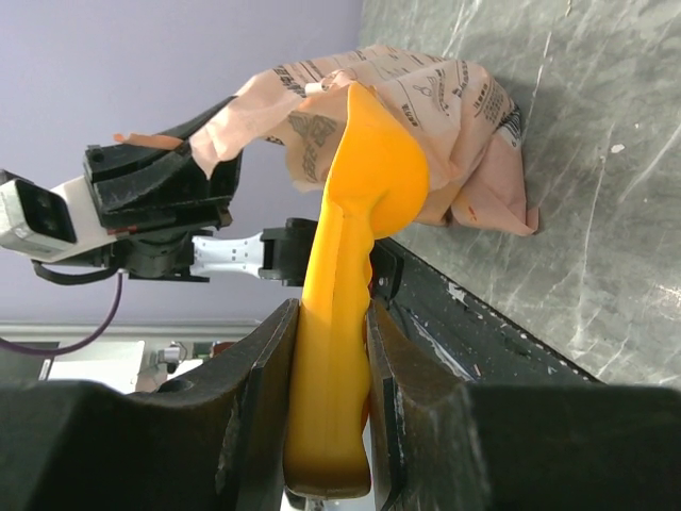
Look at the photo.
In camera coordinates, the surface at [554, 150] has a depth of 11.5 inches.
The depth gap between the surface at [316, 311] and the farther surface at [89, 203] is 6.9 inches.
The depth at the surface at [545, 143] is 11.9 inches.
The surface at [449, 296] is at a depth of 16.1 inches.
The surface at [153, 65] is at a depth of 27.6 inches.
